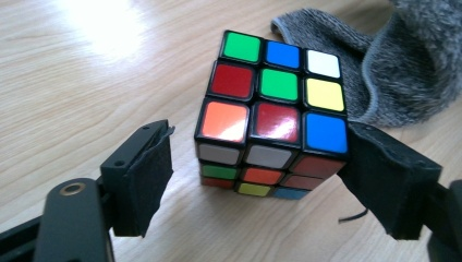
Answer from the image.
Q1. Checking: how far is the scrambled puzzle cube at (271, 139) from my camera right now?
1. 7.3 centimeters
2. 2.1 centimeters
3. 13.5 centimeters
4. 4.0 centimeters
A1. 1

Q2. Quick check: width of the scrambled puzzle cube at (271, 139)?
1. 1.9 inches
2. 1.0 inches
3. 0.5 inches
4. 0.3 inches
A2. 1

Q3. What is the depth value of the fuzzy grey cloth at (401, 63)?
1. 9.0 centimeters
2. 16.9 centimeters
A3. 2

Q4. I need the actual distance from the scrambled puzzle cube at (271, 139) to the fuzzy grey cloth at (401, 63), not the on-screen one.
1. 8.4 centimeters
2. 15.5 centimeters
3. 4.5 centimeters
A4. 2

